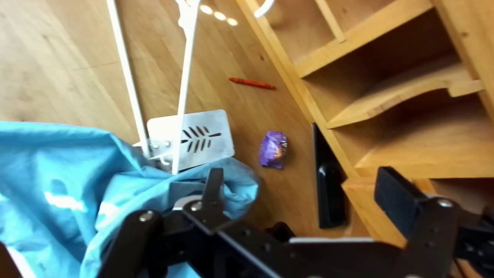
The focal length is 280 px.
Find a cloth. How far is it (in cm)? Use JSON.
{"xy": [127, 185], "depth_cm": 34.3}
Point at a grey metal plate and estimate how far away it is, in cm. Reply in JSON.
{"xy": [216, 123], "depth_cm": 41.4}
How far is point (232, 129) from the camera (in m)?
0.469
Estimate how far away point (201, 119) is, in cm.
41.1
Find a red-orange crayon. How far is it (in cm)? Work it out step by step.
Position in the image: (252, 83)
Edges: (228, 79), (276, 88)
Span in pixels = √((276 - 228)² + (88 - 79)²) = 49 px
Actual span ≈ 9.0 cm
Distance = focal length · actual span / span in pixels = 280 · 9.0 / 49 = 51.4 cm
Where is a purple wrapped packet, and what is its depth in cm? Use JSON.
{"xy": [272, 150], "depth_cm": 47.4}
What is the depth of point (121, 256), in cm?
8.7
